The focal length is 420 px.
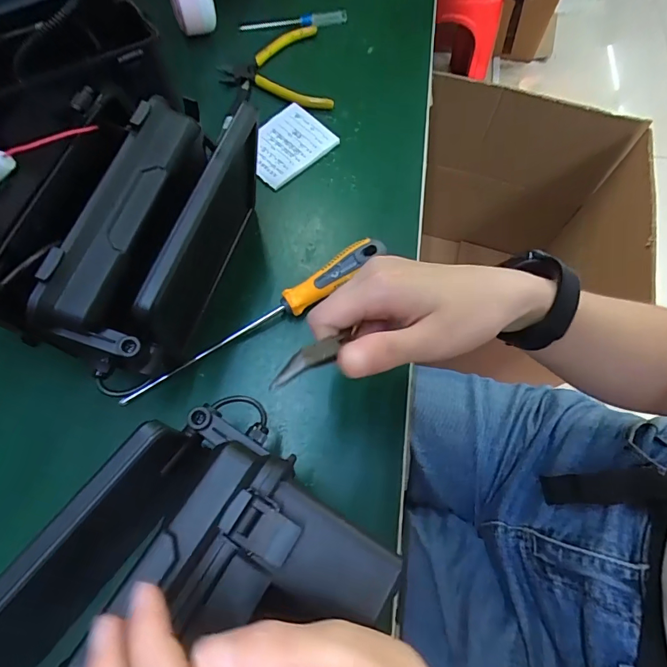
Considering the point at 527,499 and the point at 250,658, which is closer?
the point at 250,658

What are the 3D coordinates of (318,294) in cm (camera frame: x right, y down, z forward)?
(-1.2, -3.2, 34.4)

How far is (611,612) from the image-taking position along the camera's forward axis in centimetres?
31.2

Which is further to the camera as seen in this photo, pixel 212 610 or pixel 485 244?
pixel 485 244

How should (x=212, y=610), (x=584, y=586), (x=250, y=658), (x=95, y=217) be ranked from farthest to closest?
(x=584, y=586) > (x=95, y=217) > (x=212, y=610) > (x=250, y=658)

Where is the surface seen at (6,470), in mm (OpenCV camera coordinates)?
(-246, 103, 318)

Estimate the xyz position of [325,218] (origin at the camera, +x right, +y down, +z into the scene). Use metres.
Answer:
(-0.007, -0.107, 0.392)

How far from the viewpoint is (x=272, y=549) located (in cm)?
19.2

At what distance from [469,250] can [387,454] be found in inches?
37.35

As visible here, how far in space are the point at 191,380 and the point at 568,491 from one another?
332mm

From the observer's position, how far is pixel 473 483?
446mm

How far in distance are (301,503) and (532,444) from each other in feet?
1.012

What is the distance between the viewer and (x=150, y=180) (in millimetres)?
272

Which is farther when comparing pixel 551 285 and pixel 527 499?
pixel 527 499

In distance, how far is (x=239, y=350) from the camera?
33.9 centimetres

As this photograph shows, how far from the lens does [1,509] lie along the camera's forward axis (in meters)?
0.310

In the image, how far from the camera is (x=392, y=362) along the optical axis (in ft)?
0.707

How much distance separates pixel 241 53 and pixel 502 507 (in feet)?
1.882

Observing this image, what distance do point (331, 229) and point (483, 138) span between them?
607 mm

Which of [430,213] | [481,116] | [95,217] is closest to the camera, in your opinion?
[95,217]

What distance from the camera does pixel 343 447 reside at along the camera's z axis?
1.041 feet

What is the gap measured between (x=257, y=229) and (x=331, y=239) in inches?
2.66

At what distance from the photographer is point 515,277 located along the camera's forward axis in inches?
10.35
